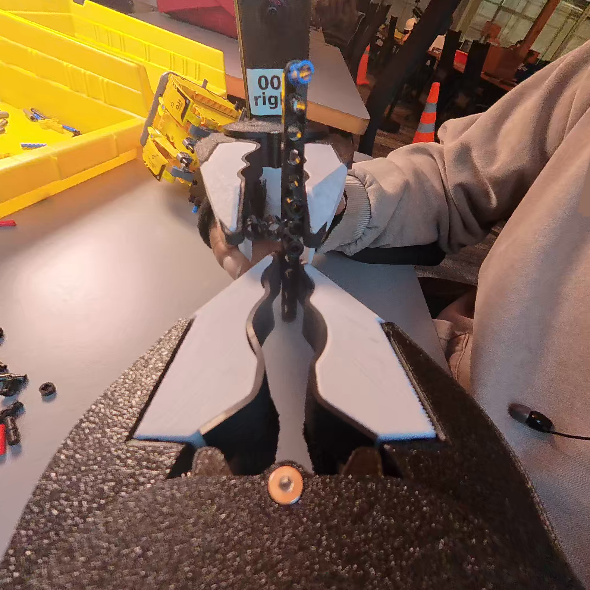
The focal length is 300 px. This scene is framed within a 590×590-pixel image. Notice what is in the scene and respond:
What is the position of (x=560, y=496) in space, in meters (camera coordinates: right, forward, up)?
(0.156, 0.176, -0.118)

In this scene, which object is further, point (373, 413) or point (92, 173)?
point (92, 173)

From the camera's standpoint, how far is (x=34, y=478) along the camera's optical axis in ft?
0.51

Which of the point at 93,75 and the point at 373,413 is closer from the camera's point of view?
the point at 373,413

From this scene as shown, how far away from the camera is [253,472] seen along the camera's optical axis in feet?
0.60

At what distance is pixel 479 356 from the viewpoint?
0.24 meters

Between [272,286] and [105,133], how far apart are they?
0.32m

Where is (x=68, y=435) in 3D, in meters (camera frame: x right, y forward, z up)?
(-0.130, 0.172, -0.081)

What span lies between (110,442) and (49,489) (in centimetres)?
1.1

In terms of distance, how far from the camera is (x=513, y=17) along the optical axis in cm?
487.2

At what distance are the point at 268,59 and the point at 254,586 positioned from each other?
0.25m

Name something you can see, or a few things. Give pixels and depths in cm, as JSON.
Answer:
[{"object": "tabletop", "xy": [91, 285], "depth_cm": 24.6}, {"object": "black holed beam", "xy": [294, 185], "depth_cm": 11.0}]

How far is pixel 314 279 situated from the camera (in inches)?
4.67

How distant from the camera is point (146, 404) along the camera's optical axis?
70 millimetres

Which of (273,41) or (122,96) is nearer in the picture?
(273,41)

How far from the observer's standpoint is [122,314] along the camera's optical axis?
0.23 meters

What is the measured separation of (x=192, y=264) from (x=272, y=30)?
19.1 centimetres

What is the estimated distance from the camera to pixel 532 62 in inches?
171.29
